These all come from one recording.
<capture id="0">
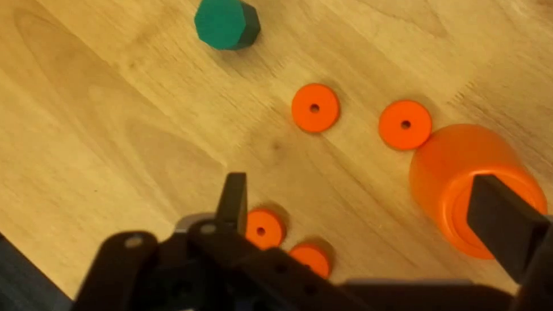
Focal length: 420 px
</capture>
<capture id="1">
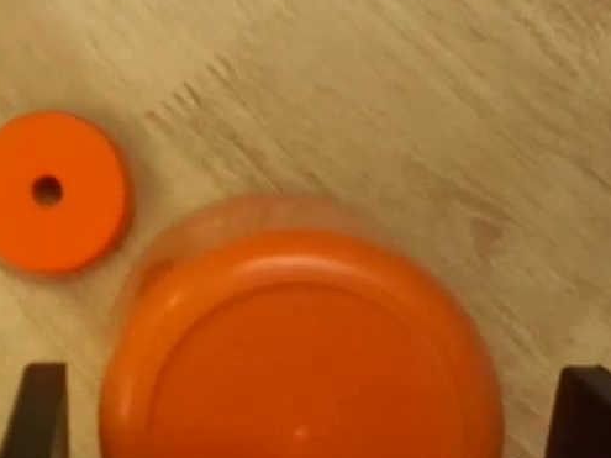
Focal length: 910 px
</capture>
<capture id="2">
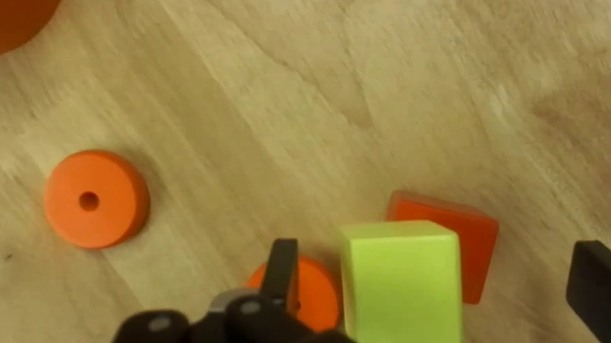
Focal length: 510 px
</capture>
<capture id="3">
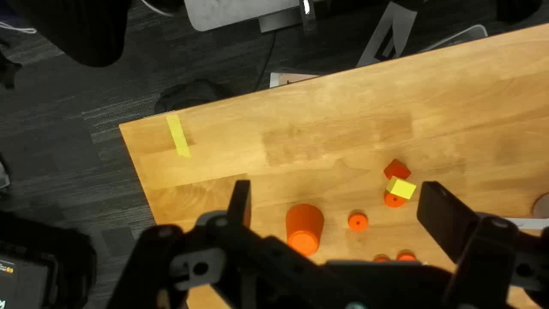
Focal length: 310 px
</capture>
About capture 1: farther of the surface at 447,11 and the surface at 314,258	the surface at 447,11
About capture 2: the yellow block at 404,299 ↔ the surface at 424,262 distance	0.011m
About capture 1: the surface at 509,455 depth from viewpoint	0.217m
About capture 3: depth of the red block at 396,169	0.557m
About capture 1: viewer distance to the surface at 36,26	0.203m
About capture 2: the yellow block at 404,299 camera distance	0.127m
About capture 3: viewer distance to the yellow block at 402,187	0.524m
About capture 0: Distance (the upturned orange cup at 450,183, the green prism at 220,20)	0.184m
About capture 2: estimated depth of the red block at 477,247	0.153m
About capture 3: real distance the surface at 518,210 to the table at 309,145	0.397m
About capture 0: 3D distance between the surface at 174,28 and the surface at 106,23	0.064m
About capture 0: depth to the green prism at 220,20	0.289m
